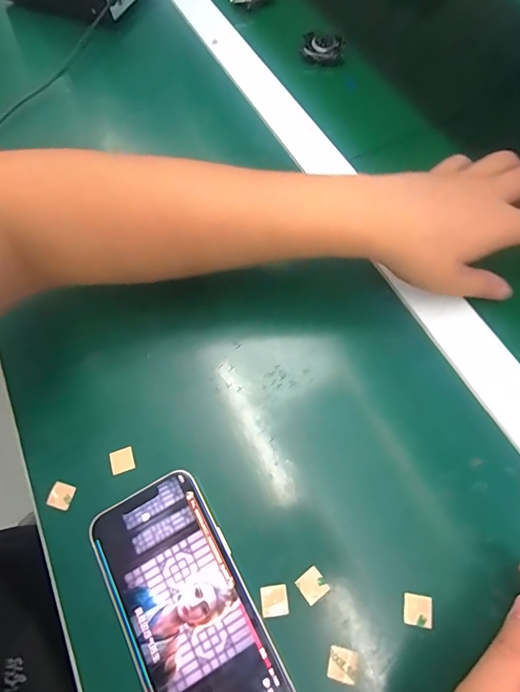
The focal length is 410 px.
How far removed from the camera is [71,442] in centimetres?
28.6

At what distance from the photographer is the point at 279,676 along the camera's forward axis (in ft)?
0.716

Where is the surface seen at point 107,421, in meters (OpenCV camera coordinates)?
(-0.112, 0.056, 0.297)

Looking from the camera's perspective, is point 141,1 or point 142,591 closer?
point 142,591

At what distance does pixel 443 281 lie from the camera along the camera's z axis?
0.906 ft

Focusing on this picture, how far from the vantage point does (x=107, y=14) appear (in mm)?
451

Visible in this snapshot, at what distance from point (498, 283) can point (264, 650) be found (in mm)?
279

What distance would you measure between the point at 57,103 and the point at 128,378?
1.140 ft

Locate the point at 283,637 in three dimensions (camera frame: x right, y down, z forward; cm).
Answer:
(1.3, 16.5, 22.9)

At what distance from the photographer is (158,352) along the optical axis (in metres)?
0.323

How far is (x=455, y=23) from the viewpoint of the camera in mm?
1616

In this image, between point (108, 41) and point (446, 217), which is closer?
point (446, 217)

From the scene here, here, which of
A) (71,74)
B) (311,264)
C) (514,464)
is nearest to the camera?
(514,464)

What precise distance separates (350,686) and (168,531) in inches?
5.11

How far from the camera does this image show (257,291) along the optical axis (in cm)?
33.8

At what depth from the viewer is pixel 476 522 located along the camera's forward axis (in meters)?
0.246

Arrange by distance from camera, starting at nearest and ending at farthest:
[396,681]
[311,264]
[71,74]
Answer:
1. [396,681]
2. [311,264]
3. [71,74]

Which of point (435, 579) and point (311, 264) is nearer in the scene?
point (435, 579)

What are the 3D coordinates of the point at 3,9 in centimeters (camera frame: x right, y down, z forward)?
(-33.6, -44.1, 53.0)

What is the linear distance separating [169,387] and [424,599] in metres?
0.216

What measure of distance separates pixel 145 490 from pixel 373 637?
0.158 m

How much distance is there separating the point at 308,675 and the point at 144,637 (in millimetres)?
93

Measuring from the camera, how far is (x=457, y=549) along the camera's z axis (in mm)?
242
